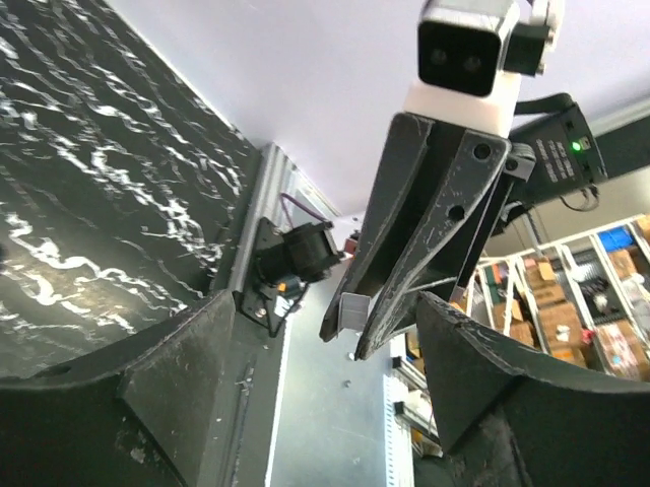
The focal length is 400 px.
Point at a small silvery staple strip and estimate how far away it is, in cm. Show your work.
Location: (352, 309)
Edges: (352, 329), (355, 295)
Span in pixels = sqrt((355 - 352)**2 + (329 - 295)**2) = 34 px
Real span ~ 1.5 cm
Distance from the camera = focal length * real span / span in pixels = 400 * 1.5 / 34 = 17.6 cm
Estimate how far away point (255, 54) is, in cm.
69.6
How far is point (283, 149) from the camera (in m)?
0.869
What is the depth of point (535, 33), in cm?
17.8
